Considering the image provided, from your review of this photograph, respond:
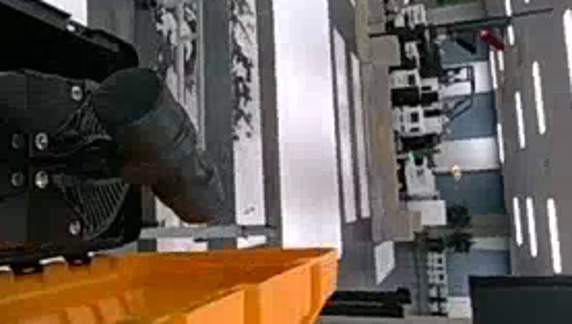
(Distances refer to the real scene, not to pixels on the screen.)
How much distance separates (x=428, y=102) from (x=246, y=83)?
284.59 inches

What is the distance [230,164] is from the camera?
246.4 cm

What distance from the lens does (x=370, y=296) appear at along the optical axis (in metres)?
2.49

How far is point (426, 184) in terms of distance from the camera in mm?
8738

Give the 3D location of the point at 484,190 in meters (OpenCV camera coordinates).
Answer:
(4.640, 0.679, 10.675)

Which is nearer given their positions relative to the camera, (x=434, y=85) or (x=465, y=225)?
(x=434, y=85)

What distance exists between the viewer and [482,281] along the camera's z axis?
135.4 cm

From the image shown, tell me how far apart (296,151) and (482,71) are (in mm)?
10329

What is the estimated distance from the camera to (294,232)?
119.8 cm

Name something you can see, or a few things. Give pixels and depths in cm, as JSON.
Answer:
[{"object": "lid", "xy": [219, 322], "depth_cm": 16.6}]

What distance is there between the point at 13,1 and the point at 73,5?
259 millimetres

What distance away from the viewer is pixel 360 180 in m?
5.84

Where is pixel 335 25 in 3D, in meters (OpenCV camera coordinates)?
(0.572, -1.598, 5.254)

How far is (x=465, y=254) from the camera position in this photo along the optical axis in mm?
10933

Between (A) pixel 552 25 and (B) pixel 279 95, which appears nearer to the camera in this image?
(B) pixel 279 95

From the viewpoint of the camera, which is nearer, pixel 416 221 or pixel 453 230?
pixel 416 221

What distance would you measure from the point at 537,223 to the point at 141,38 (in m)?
8.16

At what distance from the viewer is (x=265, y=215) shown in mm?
2880
